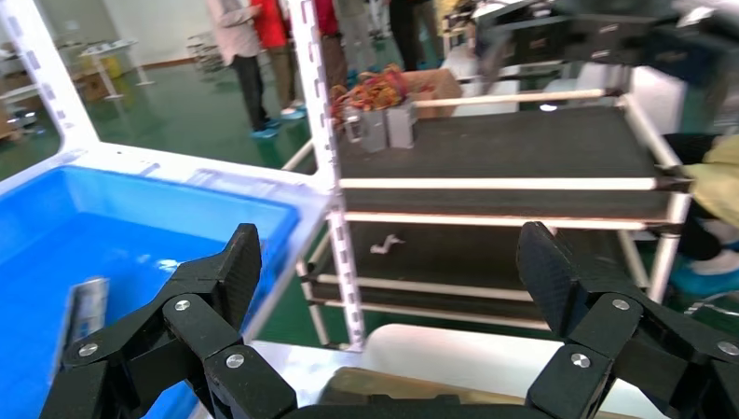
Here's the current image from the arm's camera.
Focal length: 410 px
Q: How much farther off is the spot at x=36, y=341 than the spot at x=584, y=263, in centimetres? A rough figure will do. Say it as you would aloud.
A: Twenty-seven centimetres.
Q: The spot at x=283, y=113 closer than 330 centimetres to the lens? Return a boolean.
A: False
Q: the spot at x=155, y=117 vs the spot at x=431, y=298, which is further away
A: The spot at x=155, y=117.
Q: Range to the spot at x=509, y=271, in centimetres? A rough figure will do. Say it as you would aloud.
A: One hundred forty centimetres.
